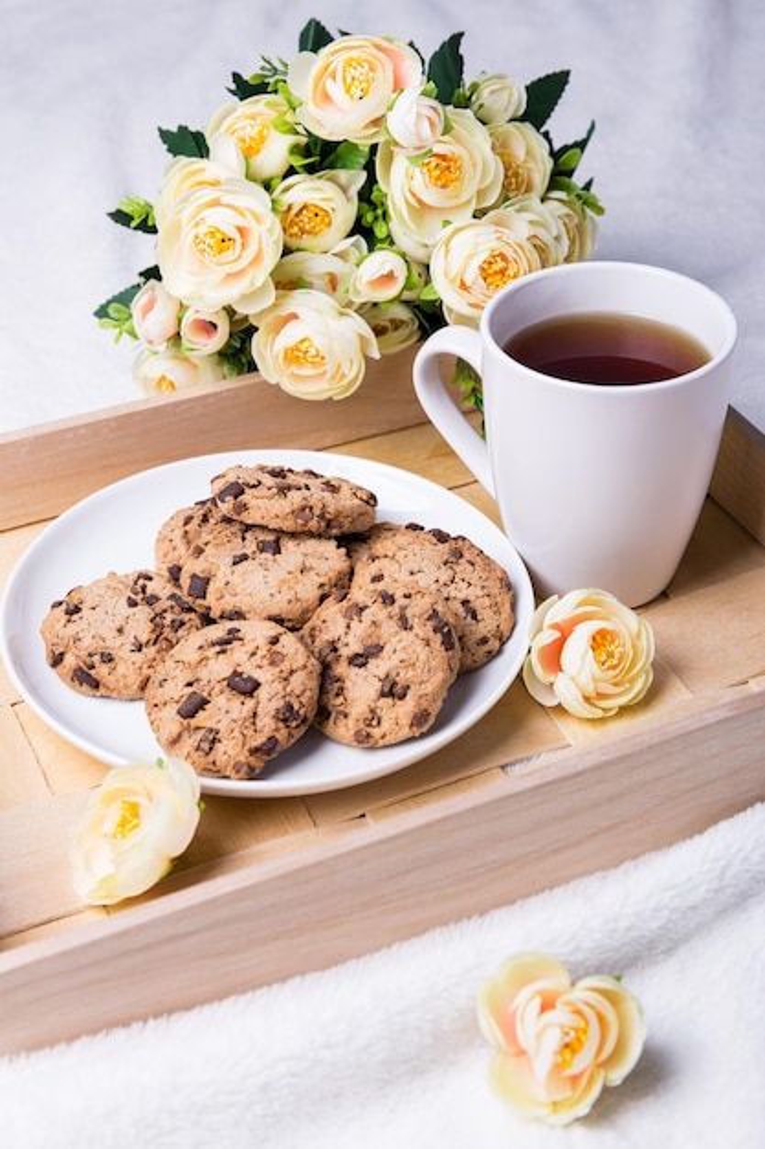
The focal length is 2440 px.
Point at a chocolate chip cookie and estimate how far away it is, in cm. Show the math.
Pixel: (250, 566)
Edge pixels: (156, 546), (345, 584)
Size in pixels = sqrt((345 - 156)^2 + (584 - 546)^2) = 193 px
True size: about 6.0 cm
Depth = focal length * true size / size in pixels = 2440 * 6.0 / 193 = 75.9 cm
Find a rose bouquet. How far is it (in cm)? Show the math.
Pixel: (345, 215)
Edge pixels: (99, 318), (591, 123)
Size in pixels = sqrt((591 - 99)^2 + (318 - 123)^2) = 529 px
True size: about 18.2 cm
Depth = focal length * true size / size in pixels = 2440 * 18.2 / 529 = 83.9 cm
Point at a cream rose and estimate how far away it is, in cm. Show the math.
Pixel: (558, 1037)
Edge pixels: (487, 982), (619, 1083)
Size in pixels = sqrt((619 - 487)^2 + (1083 - 982)^2) = 166 px
True size: about 4.6 cm
Depth = focal length * true size / size in pixels = 2440 * 4.6 / 166 = 67.6 cm
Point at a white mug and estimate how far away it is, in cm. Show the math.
Pixel: (587, 434)
Edge pixels: (565, 265), (624, 602)
Size in pixels = sqrt((624 - 565)^2 + (602 - 265)^2) = 342 px
True size: about 10.9 cm
Depth = focal length * true size / size in pixels = 2440 * 10.9 / 342 = 77.8 cm
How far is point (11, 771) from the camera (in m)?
0.75
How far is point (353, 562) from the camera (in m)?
0.78
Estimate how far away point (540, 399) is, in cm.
75.1
